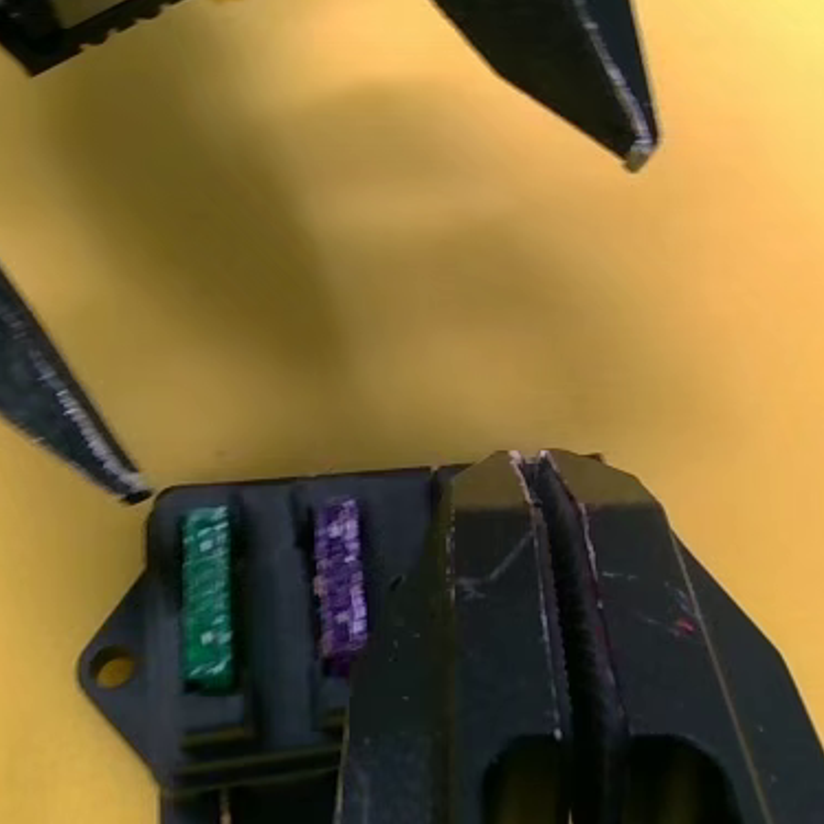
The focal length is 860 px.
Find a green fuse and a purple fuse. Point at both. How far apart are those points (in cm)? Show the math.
Green fuse: at (207, 618), depth ~ 10.5 cm
Purple fuse: at (339, 589), depth ~ 10.8 cm
Gap in the image plane ~ 1.6 cm
Depth gap = 10.8 - 10.5 = 0.3 cm
Total distance = sqrt(gap in the image plane**2 + depth gap**2) = sqrt(1.6**2 + 0.3**2) = 1.6 cm
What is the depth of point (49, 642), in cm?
11.5
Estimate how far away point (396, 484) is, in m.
0.12
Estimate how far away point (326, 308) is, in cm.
14.4
